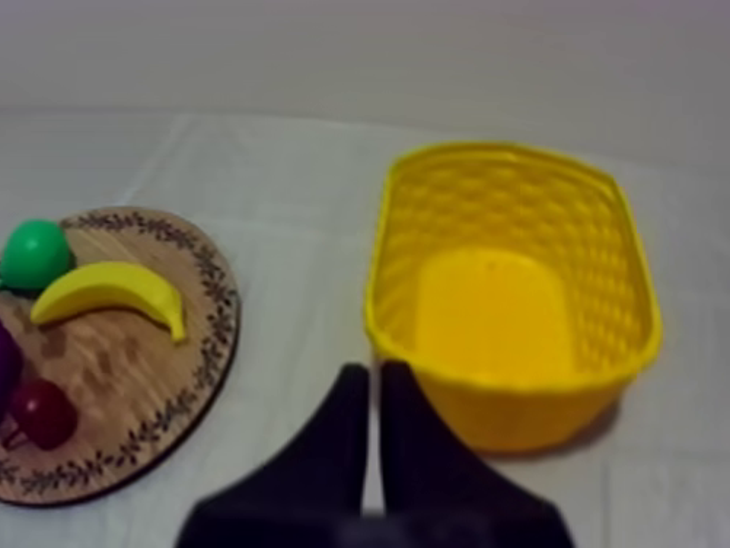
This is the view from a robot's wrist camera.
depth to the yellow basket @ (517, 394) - 11 inches
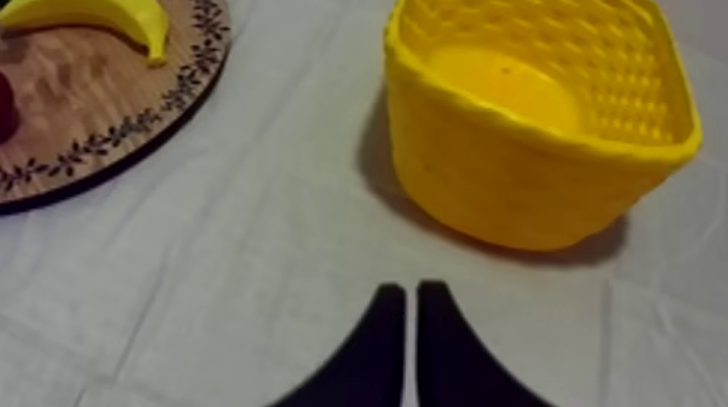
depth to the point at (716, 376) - 12 inches
